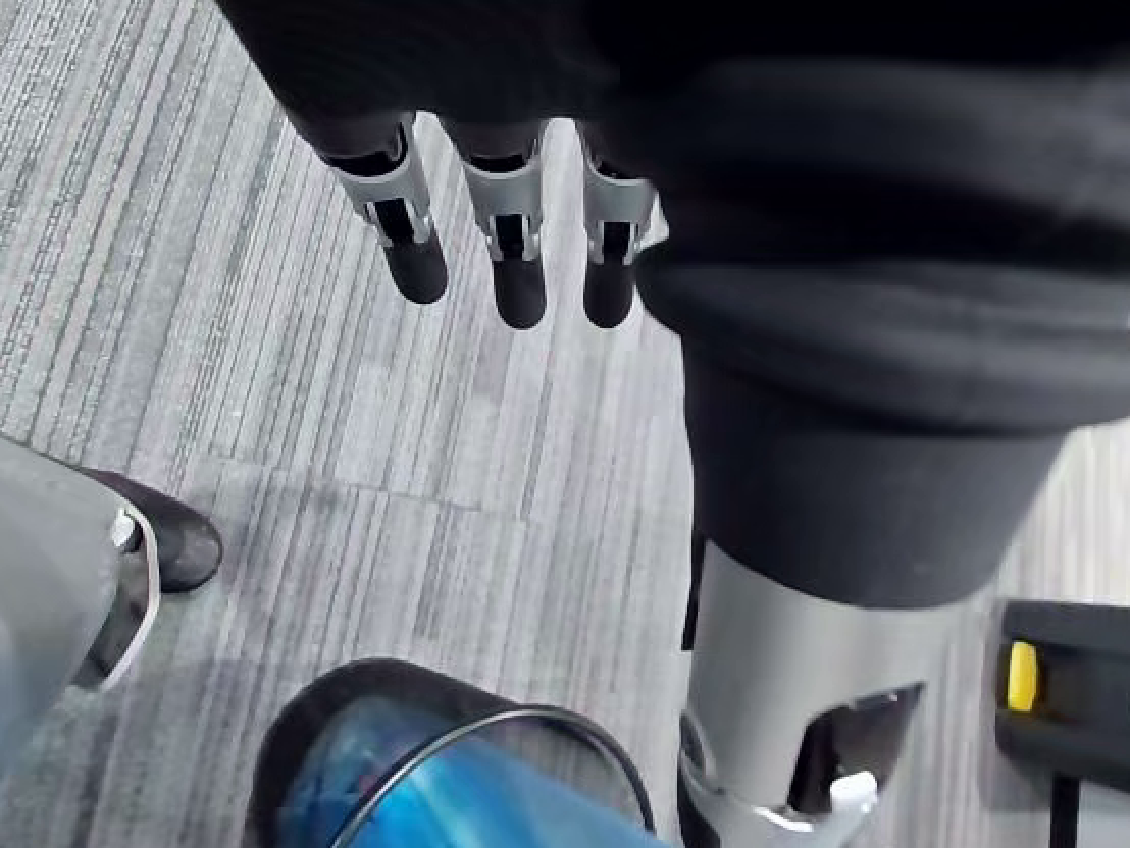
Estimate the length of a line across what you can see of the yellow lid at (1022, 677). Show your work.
Physical span ≈ 12.8 cm
Endpoints: (1022, 643), (1022, 712)
Apparent span = 712 - 643 = 69 px
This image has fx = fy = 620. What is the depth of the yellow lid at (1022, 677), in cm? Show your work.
Depth = focal length · physical span / apparent span = 620 · 12.8 / 69 = 115.0 cm
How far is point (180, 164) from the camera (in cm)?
45.9
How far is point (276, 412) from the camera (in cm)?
48.1
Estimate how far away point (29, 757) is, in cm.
38.6
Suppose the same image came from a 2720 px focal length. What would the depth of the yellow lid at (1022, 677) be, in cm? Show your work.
Depth = focal length · physical span / apparent span = 2720 · 12.8 / 69 = 504.6 cm
